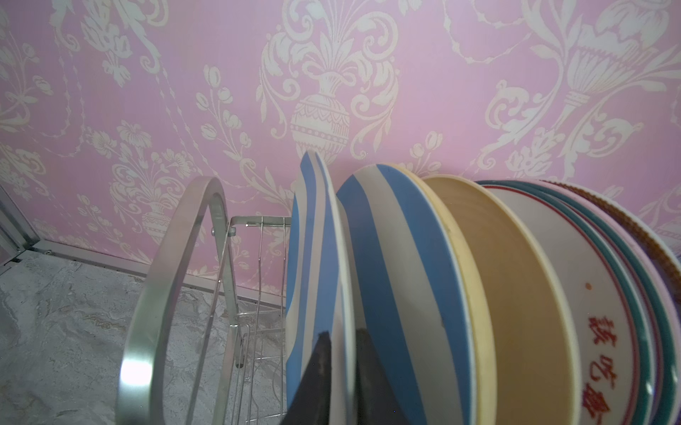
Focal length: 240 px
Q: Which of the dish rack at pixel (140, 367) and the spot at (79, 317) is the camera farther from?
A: the spot at (79, 317)
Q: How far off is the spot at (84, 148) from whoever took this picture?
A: 39.1 centimeters
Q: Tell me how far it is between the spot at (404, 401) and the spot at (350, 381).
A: 6.3 centimeters
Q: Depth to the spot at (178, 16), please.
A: 27.1 centimeters
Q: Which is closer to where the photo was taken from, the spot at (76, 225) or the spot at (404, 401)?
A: the spot at (404, 401)
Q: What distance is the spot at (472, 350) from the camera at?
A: 9.0 centimeters
